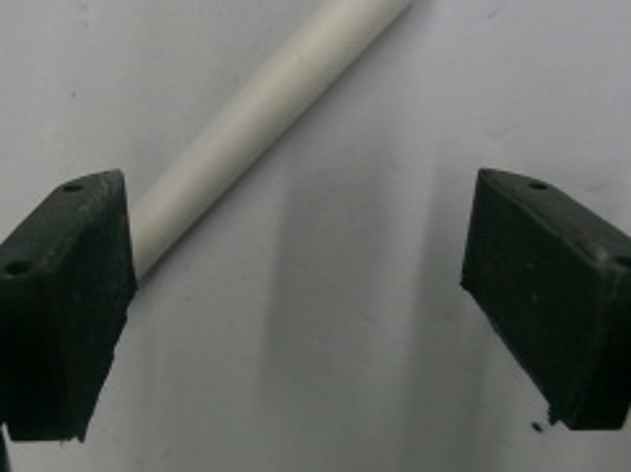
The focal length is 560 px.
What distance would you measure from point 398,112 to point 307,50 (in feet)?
0.07

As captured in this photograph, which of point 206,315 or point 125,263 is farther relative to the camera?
point 206,315

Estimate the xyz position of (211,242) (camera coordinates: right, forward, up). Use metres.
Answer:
(-0.025, 0.131, -0.002)

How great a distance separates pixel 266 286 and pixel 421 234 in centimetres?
3.7

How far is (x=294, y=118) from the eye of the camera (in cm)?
11.8

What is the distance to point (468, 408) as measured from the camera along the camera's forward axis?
0.12 m

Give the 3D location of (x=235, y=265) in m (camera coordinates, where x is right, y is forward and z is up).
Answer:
(-0.019, 0.130, -0.007)

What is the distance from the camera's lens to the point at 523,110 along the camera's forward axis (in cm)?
11.3

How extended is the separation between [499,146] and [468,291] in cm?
2.9

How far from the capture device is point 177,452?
0.14m

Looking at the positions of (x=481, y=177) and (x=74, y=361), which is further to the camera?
(x=481, y=177)

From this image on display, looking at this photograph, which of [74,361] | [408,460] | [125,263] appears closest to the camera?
[74,361]

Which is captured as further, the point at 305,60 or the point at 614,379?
the point at 305,60

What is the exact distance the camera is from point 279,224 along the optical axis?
126mm

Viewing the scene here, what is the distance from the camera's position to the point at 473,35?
0.371ft

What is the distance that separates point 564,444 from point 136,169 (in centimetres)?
11.2

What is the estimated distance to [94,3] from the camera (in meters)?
0.13

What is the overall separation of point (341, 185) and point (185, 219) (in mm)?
35

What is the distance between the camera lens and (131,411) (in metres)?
0.14

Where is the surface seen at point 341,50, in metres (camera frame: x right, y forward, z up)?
(0.005, 0.111, 0.036)

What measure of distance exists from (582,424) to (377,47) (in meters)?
0.08

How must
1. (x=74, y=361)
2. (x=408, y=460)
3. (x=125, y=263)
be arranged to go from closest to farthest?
(x=74, y=361) → (x=125, y=263) → (x=408, y=460)

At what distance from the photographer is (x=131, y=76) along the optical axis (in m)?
0.13
